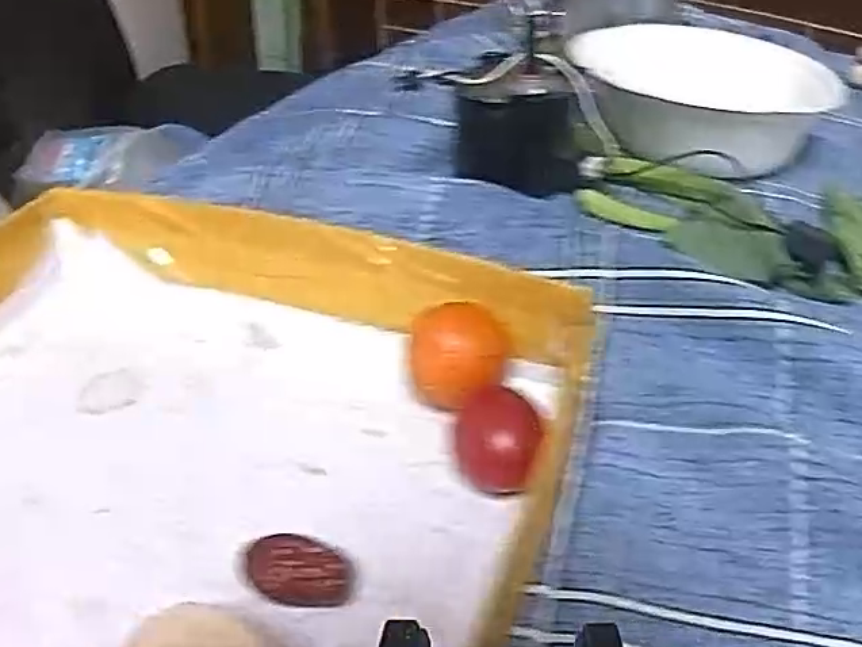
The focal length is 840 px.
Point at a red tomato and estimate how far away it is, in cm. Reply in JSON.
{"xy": [500, 437], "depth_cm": 23.7}
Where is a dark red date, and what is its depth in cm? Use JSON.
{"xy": [301, 570], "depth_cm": 20.7}
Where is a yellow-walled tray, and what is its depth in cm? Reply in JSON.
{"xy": [240, 232], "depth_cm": 28.2}
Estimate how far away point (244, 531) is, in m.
0.229
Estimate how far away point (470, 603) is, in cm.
21.9
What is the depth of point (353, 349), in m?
0.290
